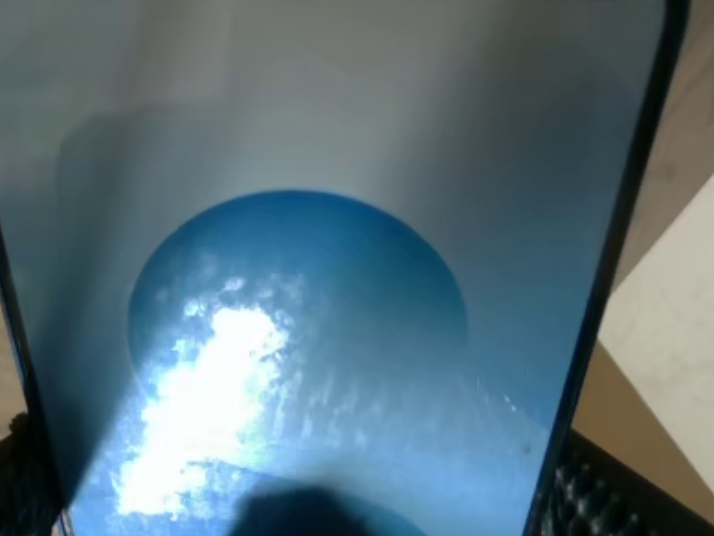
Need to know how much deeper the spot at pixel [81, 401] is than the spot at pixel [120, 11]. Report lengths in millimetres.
21 millimetres
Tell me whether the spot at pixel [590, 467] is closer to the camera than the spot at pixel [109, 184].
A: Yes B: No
B
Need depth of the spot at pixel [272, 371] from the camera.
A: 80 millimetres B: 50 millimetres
A
